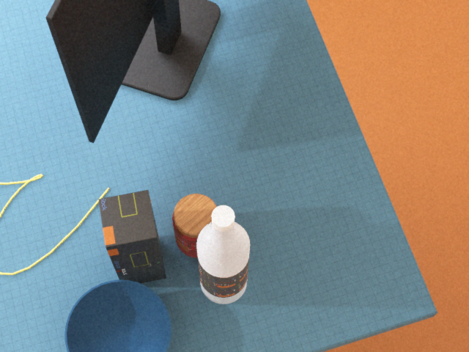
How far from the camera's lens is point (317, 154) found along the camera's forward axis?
1.431m

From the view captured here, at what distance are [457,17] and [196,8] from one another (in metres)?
1.135

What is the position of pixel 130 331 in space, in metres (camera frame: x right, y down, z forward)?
(-0.165, 0.245, 1.301)

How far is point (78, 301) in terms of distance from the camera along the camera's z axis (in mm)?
1269

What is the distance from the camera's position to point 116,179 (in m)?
1.409

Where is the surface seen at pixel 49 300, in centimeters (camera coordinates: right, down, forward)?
(-29.8, 20.0, 132.4)

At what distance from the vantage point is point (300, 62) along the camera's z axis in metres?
1.505

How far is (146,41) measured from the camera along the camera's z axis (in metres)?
1.508

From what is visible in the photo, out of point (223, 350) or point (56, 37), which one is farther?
point (223, 350)

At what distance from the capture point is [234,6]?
5.091 ft

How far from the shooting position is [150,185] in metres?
1.405

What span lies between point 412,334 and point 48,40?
1.134 metres

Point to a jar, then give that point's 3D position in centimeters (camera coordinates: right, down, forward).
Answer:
(191, 221), at (-6.6, 6.9, 126.3)

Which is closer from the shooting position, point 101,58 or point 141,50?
point 101,58

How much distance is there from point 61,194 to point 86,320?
23.0cm

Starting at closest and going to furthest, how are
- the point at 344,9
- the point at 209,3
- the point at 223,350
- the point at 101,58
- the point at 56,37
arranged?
1. the point at 56,37
2. the point at 101,58
3. the point at 223,350
4. the point at 209,3
5. the point at 344,9

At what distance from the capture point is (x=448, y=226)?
2142 mm

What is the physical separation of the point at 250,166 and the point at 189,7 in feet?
1.111
